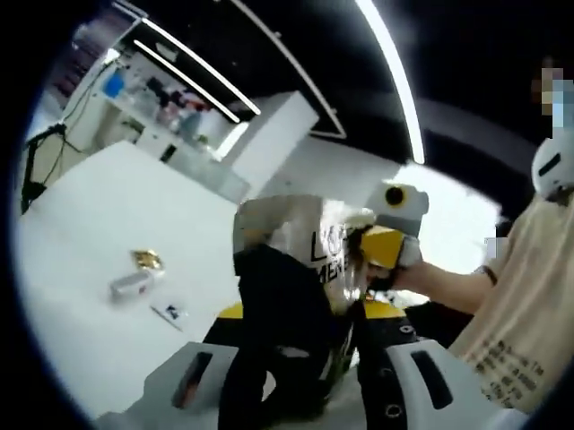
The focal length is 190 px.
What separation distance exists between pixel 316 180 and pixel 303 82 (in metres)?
1.773

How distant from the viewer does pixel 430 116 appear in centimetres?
184.4

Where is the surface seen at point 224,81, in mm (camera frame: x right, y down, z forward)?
(-1947, -3350, 3391)

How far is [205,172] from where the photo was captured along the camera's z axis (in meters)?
1.217

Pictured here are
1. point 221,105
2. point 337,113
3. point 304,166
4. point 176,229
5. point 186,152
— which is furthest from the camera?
point 221,105

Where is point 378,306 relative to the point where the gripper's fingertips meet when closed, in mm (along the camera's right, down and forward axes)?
(43, -3, -32)

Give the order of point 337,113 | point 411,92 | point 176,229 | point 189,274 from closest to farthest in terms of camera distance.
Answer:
point 189,274
point 176,229
point 411,92
point 337,113

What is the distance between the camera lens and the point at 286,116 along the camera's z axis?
2629mm

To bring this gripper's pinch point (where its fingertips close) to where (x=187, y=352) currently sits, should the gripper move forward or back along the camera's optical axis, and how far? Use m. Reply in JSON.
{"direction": "back", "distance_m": 0.072}

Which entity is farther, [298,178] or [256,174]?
[298,178]

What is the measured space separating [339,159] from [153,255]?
3291 millimetres

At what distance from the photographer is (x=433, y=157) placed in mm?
2425

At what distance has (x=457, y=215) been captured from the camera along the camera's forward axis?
197.9cm

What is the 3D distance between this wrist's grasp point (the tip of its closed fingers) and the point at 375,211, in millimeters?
138

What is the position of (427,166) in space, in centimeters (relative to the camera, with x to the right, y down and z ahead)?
(192.1, -85.4, 246.5)

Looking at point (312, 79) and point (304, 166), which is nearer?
point (312, 79)

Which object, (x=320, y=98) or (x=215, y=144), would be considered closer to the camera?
(x=320, y=98)

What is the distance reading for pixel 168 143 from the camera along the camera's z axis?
1.596 metres

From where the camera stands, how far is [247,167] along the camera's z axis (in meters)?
2.709

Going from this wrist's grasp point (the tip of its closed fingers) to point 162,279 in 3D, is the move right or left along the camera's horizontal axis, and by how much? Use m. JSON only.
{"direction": "left", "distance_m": 0.257}

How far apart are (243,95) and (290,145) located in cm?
226.1

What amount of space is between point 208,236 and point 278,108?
2.624m

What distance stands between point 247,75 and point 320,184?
2.870 m

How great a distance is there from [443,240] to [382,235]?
2568mm

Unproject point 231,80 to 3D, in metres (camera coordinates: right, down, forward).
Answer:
(-1.737, -3.323, 3.351)

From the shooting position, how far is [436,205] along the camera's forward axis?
2199 millimetres

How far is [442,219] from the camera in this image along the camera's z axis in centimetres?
209.0
